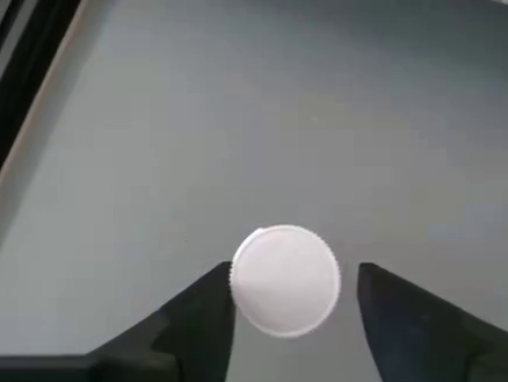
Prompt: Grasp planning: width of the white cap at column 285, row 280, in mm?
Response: Approx. 25 millimetres

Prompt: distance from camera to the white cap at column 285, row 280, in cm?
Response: Approx. 8.5 centimetres

